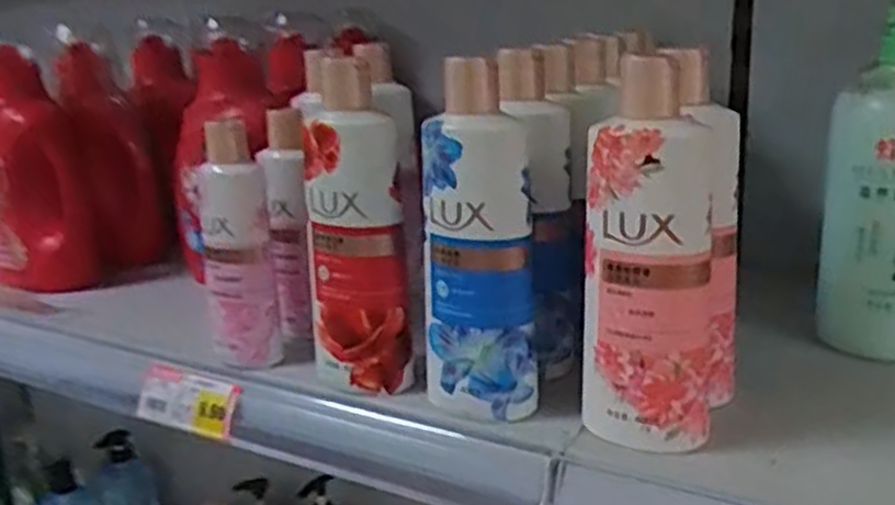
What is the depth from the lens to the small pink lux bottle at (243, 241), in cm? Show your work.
Edge pixels: (223, 117), (251, 368)
Physical span across the line of sight ~ 17.4 cm
Apparent span = sqrt((251 - 223)**2 + (368 - 117)**2) = 253 px
Focal length ~ 840 px
Distance = focal length * physical span / apparent span = 840 * 17.4 / 253 = 57.8 cm
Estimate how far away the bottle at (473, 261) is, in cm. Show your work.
Edge pixels: (475, 57), (482, 420)
Physical span across the line of sight ~ 21.2 cm
Apparent span = sqrt((482 - 475)**2 + (420 - 57)**2) = 363 px
Distance = focal length * physical span / apparent span = 840 * 21.2 / 363 = 49.1 cm
